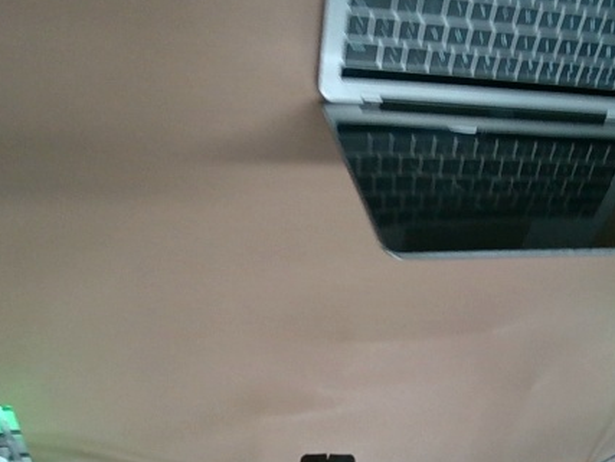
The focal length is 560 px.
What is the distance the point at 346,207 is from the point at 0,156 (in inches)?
10.34

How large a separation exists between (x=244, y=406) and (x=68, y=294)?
227 mm

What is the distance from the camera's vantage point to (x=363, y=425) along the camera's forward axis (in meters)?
0.67

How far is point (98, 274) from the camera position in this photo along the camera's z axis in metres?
0.49

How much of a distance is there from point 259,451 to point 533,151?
479 mm

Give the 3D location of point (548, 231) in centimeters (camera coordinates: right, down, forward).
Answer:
(13.0, 0.0, 29.0)

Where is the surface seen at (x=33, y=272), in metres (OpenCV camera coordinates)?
(-0.225, 0.036, 0.482)

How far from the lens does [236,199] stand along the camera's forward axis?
18.52 inches

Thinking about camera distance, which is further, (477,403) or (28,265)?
(477,403)

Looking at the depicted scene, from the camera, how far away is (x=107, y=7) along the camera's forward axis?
14.98 inches

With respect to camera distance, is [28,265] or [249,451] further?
[249,451]

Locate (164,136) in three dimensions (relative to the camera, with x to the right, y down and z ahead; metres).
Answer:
(-0.104, -0.070, 0.433)

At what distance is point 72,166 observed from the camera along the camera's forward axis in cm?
43.6

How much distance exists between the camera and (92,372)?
0.55 meters

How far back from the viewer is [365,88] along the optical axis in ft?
1.40

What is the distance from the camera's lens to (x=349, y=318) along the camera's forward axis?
0.56 metres

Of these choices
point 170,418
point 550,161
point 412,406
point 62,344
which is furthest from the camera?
point 412,406

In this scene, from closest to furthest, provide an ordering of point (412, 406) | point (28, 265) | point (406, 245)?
point (406, 245), point (28, 265), point (412, 406)

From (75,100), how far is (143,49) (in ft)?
0.20

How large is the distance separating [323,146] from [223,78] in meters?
0.09

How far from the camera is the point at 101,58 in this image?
1.301 ft

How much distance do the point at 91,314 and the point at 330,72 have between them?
0.30m

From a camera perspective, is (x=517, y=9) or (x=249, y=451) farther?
(x=249, y=451)
